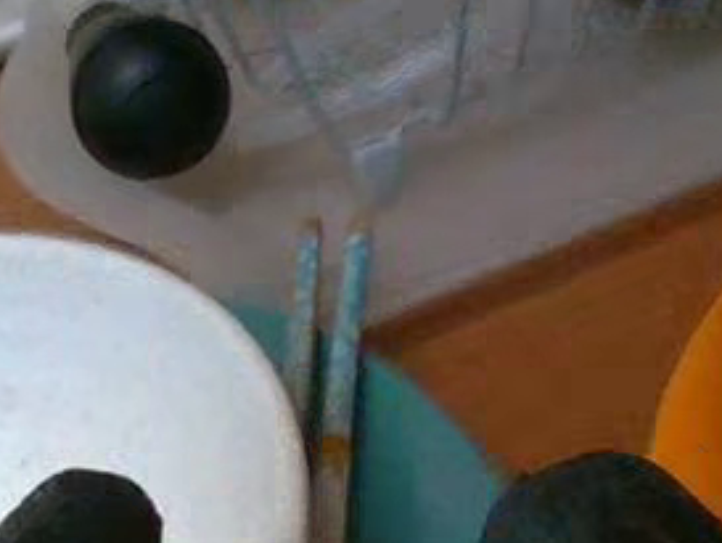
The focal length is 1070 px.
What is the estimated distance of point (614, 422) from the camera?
228mm

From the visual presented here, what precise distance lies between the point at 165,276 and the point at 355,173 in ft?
0.42

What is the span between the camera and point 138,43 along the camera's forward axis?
0.963ft

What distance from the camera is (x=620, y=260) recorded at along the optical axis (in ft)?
0.89

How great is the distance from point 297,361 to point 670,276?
10.0 centimetres

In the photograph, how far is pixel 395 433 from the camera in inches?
7.94

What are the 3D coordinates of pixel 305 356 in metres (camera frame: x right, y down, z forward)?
(-0.012, 0.017, 0.216)

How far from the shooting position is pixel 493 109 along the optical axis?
1.081ft

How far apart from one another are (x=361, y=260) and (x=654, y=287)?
0.07 metres

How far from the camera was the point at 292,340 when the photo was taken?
221 millimetres

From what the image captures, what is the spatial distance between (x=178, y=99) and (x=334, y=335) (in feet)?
0.35

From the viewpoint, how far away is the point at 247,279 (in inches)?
10.78

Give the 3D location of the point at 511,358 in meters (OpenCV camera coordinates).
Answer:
(0.034, 0.021, 0.250)

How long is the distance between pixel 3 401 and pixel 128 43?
127mm

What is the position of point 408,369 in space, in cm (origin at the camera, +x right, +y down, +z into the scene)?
(1.1, 2.4, 25.4)

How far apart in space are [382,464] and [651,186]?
0.419 ft

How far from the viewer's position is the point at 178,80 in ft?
0.96

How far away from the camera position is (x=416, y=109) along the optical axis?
1.033 ft
